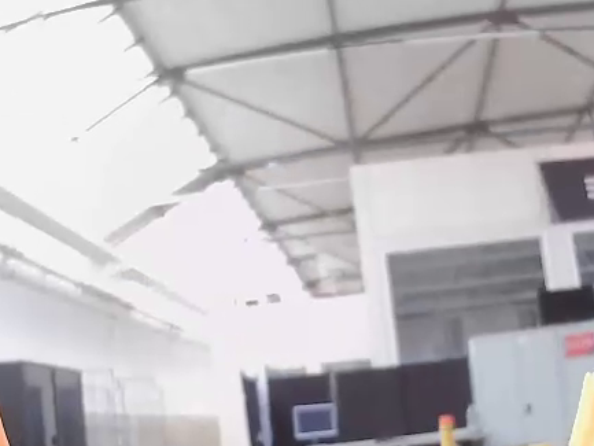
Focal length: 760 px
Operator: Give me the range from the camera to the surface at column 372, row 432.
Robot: Roughly 8050 millimeters.
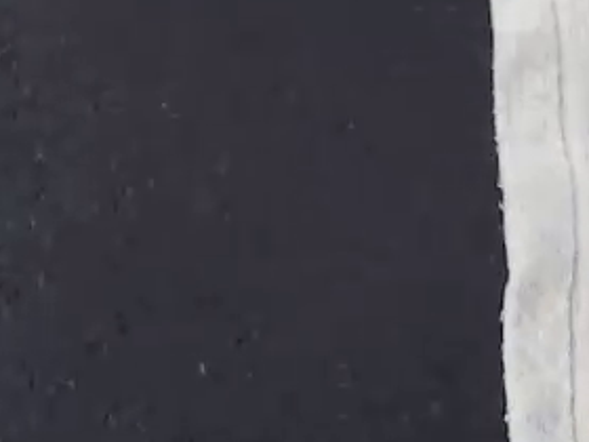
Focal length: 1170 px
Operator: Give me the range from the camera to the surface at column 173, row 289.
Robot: Roughly 231 millimeters.
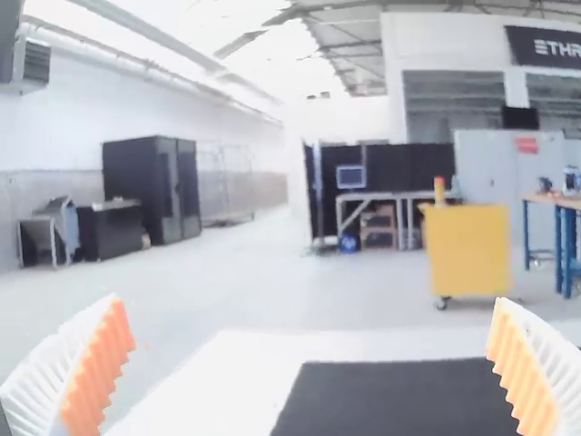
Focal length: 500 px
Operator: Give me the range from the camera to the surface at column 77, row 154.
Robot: Roughly 6658 millimeters.
